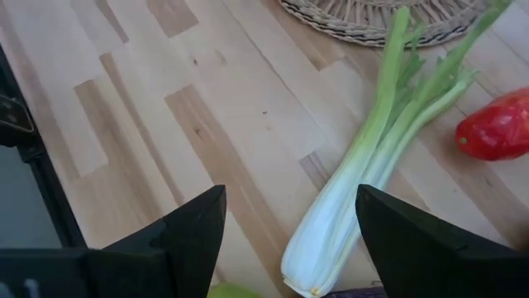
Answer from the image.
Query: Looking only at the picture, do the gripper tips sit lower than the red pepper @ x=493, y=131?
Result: Yes.
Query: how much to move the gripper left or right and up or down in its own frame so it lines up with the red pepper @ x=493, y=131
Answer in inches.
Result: Aligning the claw with the red pepper @ x=493, y=131 in the gripper frame takes 8.4 inches to the right and 0.8 inches down.
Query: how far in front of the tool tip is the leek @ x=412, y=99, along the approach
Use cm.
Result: 18.4 centimetres ahead.
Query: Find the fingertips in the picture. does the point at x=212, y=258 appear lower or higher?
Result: In the picture, the point at x=212, y=258 appears lower than the fingertips.
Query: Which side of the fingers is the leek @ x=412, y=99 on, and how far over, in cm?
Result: For the leek @ x=412, y=99: 14.1 centimetres to the right.
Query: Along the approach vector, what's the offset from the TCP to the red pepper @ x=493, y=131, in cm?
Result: The red pepper @ x=493, y=131: 15.7 centimetres.
